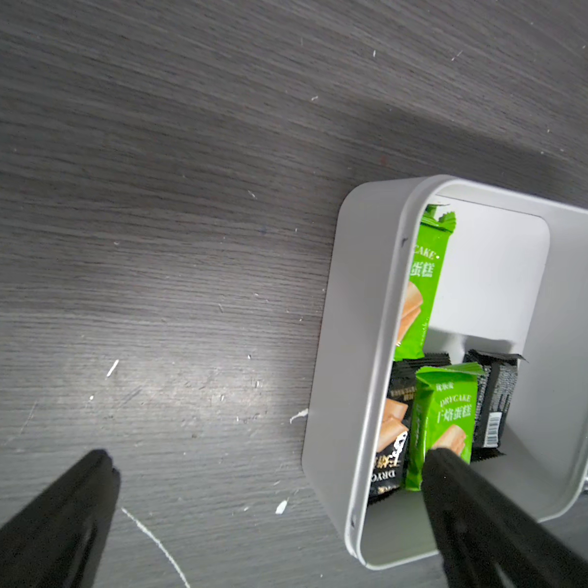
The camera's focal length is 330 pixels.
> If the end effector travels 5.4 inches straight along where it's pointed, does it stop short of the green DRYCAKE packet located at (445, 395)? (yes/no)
no
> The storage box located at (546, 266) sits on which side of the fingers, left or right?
right
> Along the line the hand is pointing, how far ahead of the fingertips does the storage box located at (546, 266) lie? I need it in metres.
0.165 metres
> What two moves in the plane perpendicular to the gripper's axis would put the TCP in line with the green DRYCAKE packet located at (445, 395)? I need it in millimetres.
right by 107 millimetres, then down by 48 millimetres
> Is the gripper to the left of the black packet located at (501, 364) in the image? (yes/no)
yes
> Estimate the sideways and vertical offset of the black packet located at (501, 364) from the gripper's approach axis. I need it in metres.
right by 0.166 metres, then down by 0.057 metres
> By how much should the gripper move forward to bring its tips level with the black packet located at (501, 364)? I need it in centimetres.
11.5 centimetres
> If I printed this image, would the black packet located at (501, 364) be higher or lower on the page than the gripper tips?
higher
